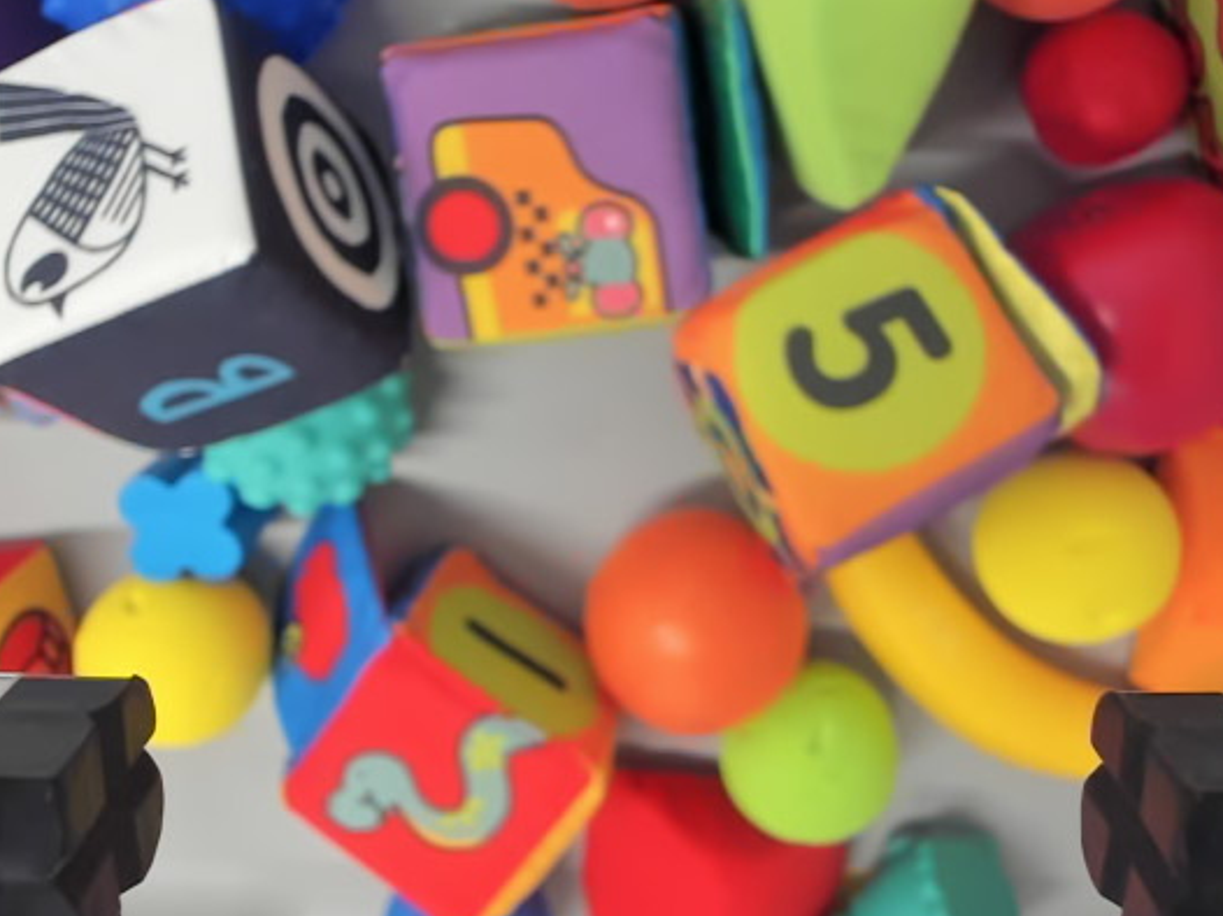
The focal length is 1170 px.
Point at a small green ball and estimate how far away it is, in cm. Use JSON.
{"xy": [810, 768], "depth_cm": 38.0}
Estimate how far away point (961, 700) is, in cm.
39.0
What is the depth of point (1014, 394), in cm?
30.4
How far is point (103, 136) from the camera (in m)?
0.274
